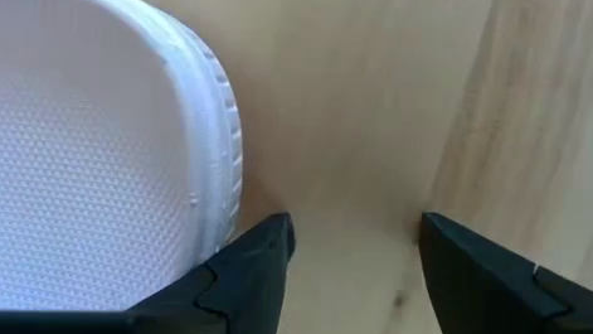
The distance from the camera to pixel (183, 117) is 9.2 cm.
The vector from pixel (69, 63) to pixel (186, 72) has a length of 3.1 cm.
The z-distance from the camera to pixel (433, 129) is 9.9 cm.
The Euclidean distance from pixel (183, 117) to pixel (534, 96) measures 8.3 cm.
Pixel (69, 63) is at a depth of 9.7 cm.
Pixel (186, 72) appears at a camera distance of 9.0 cm.
